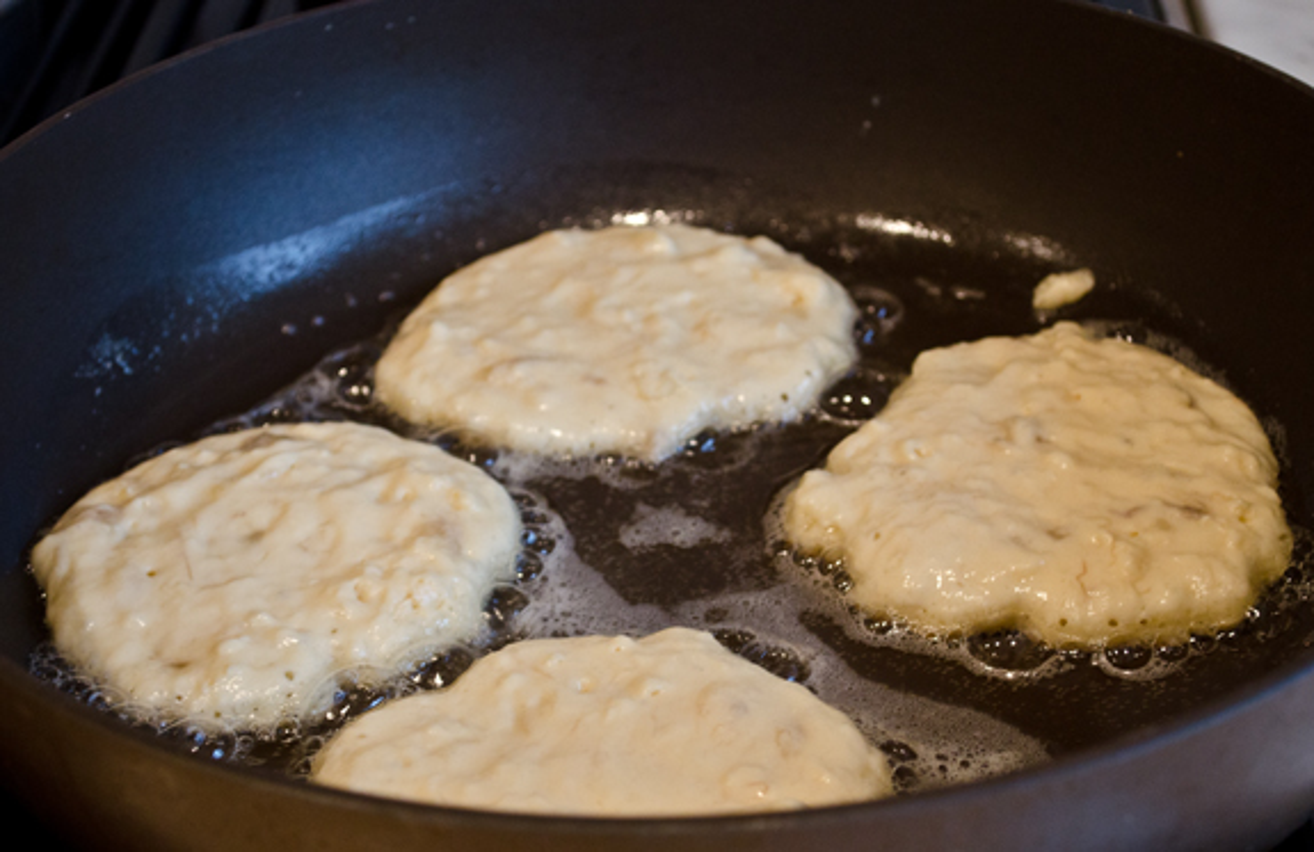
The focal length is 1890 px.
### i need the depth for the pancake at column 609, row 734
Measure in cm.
31.1

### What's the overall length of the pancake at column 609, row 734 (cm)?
9.2

